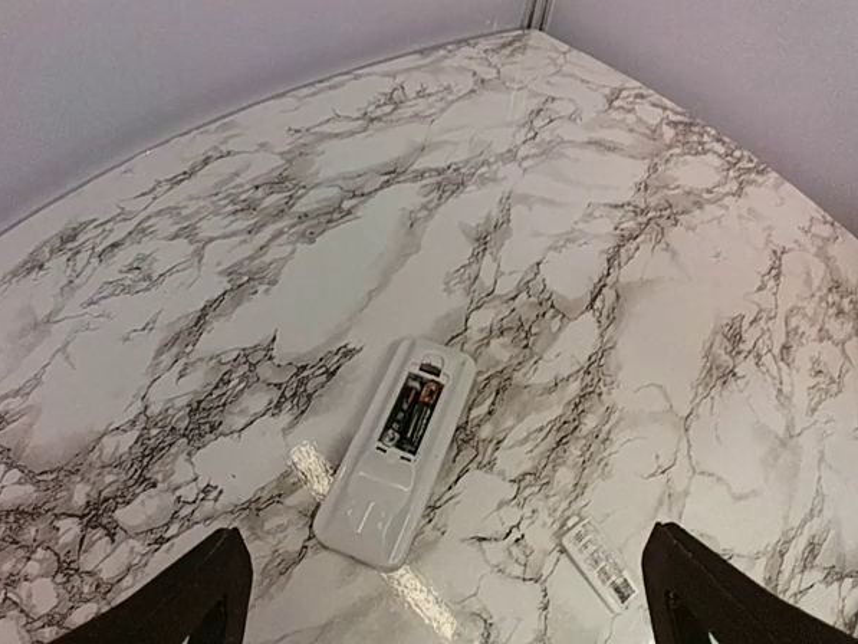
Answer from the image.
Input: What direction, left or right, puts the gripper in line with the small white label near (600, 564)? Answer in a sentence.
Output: For alignment with the small white label near (600, 564), the direction of travel is right.
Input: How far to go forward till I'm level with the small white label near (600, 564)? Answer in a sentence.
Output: The approach depth from the fingertips to the small white label near (600, 564) is about 90mm.
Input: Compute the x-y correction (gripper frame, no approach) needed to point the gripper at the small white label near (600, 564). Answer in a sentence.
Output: To line the gripper up with the small white label near (600, 564) in its own frame, it should move 84mm to the right and 132mm down.
